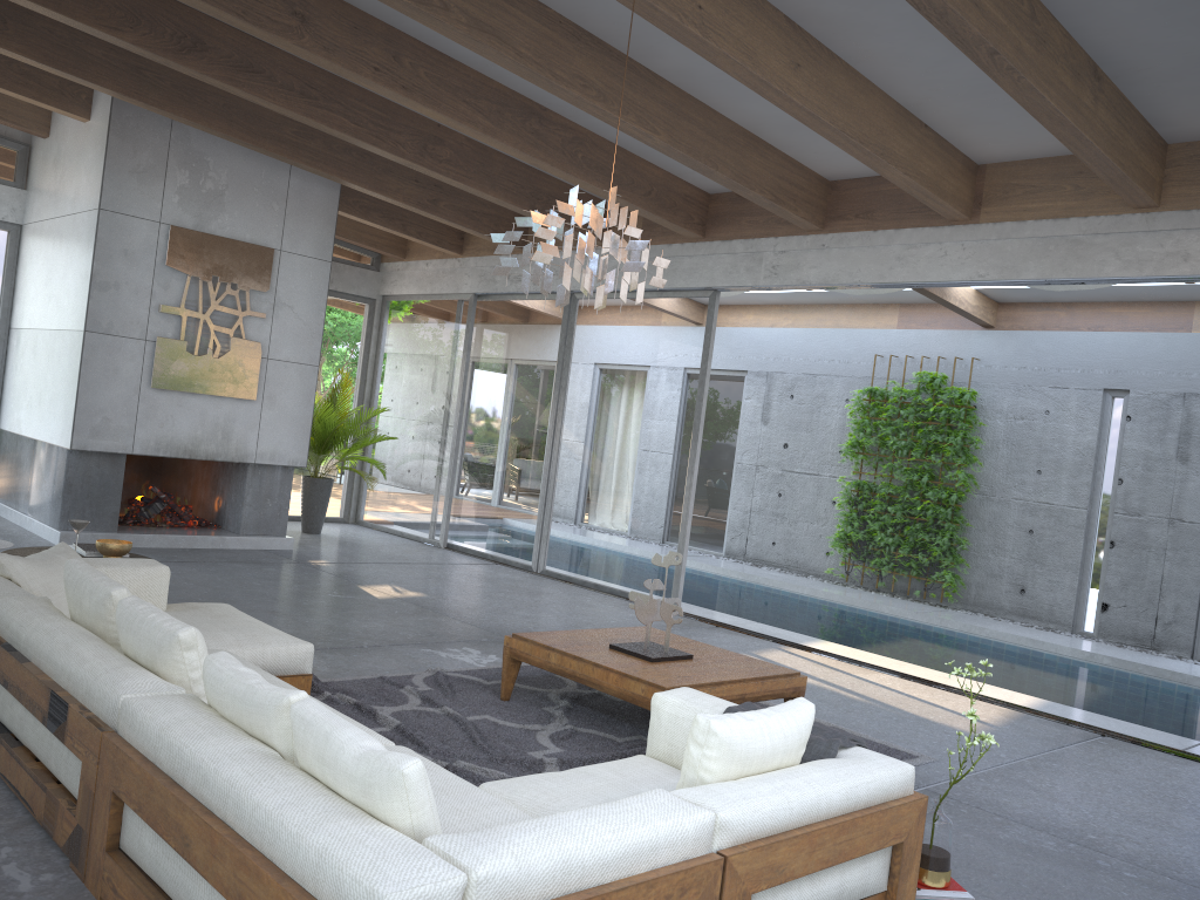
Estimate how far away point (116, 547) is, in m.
5.325
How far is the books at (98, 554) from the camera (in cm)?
555.1
